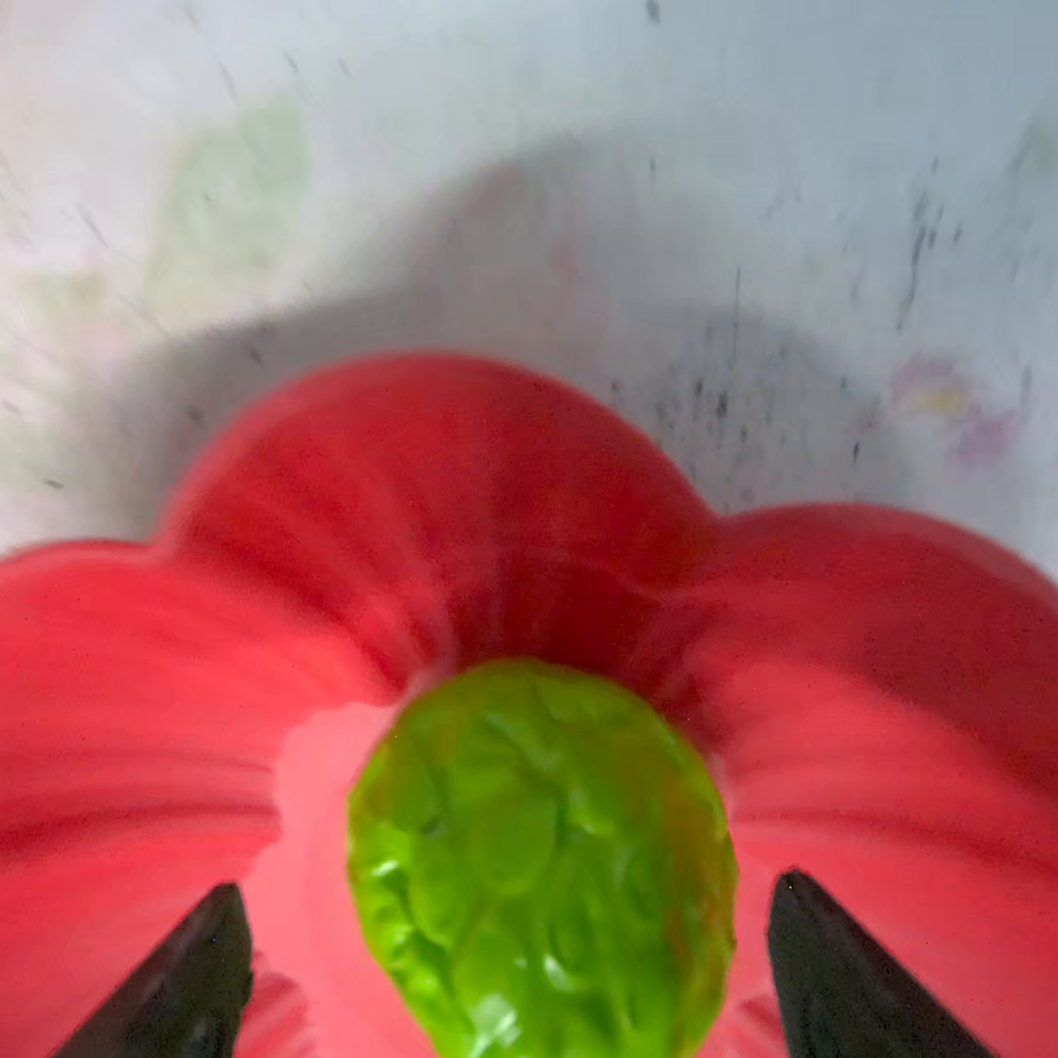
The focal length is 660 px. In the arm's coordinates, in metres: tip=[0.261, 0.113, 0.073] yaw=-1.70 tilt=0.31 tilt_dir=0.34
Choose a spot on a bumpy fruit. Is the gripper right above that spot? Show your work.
Bumpy fruit: pixel (543, 866)
Where the gripper would land: (498, 900)
Gap right in the picture ≈ 0.007 m
Gap up in the picture ≈ 0.003 m
Picture right, in the arm's axes = (cos(yaw), sin(yaw)) = (cos(-1.70), sin(-1.70)) = (-0.129, -0.992)
Picture up, in the arm's axes = (-sin(yaw), cos(yaw)) = (0.992, -0.129)
Move = gap right × picture right + gap up × picture up = 0.007 × (-0.129, -0.992) + 0.003 × (0.992, -0.129) = (0.002, -0.007) m
Goal = tip + move = (0.261, 0.113) + (0.002, -0.007) = (0.263, 0.106) m
Length of the move = √(0.002² + (-0.007)²) = 0.007 m
Lined up (within 0.02 m)? 0.007 < 0.02, so yes
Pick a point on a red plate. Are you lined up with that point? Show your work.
Red plate: pixel (432, 469)
Where the gripper would land: (498, 900)
Gap right in the picture ≈ -0.015 m
Gap up in the picture ≈ 0.055 m
Picture right, in the arm's axes = (cos(yaw), sin(yaw)) = (cos(-1.70), sin(-1.70)) = (-0.129, -0.992)
Picture up, in the arm's axes = (-sin(yaw), cos(yaw)) = (0.992, -0.129)
Move = gap right × picture right + gap up × picture up = -0.015 × (-0.129, -0.992) + 0.055 × (0.992, -0.129) = (0.056, 0.008) m
Goal = tip + move = (0.261, 0.113) + (0.056, 0.008) = (0.317, 0.121) m
Length of the move = √(0.056² + 0.008²) = 0.057 m
Lined up (within 0.02 m)? 0.057 ≥ 0.02, so no
